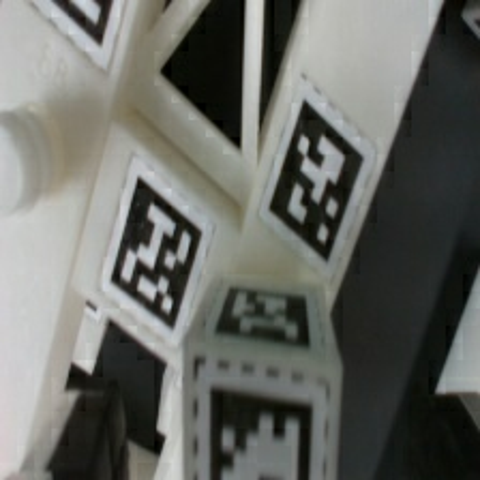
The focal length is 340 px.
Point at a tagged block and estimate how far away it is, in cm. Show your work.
Location: (262, 384)
Opposite edges: (185, 380), (339, 380)
Span in pixels = 339 - 185 = 154 px
Real span ~ 3.1 cm
Distance from the camera = focal length * real span / span in pixels = 340 * 3.1 / 154 = 6.8 cm
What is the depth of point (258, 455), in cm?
7.0
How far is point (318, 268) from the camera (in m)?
0.098
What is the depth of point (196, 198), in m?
0.095
